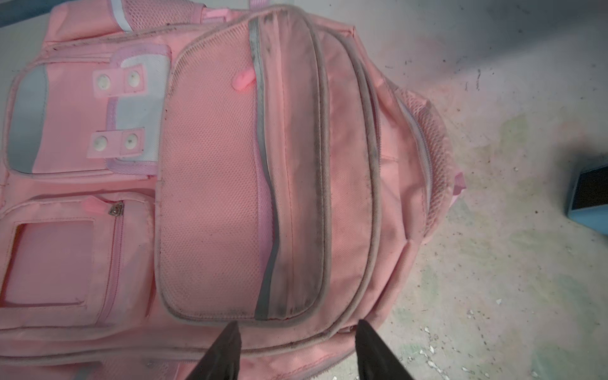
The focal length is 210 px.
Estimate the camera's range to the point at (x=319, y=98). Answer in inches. 5.7 inches.
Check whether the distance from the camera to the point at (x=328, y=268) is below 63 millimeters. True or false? False.
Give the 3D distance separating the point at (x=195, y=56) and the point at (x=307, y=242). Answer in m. 0.185 meters.
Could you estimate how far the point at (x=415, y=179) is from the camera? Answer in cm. 16.8 centimeters.
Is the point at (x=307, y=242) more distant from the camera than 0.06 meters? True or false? True.
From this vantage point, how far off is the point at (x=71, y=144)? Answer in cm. 20.3 centimeters.
